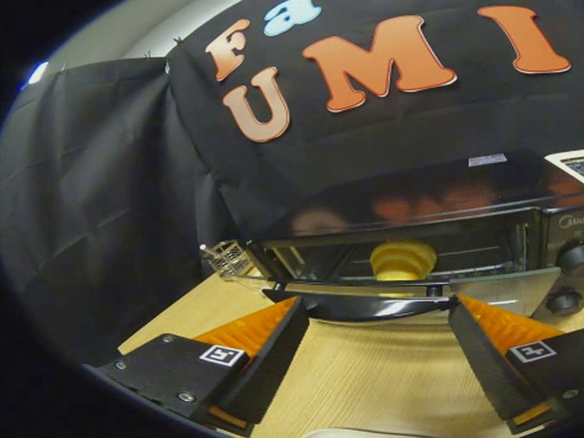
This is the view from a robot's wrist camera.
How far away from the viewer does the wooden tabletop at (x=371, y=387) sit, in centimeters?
25.5
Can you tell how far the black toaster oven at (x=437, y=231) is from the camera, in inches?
7.8
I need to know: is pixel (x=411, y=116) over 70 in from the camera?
no
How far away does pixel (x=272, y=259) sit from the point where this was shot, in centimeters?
34.9
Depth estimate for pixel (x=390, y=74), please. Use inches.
28.7
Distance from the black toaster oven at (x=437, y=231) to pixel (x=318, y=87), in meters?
0.929
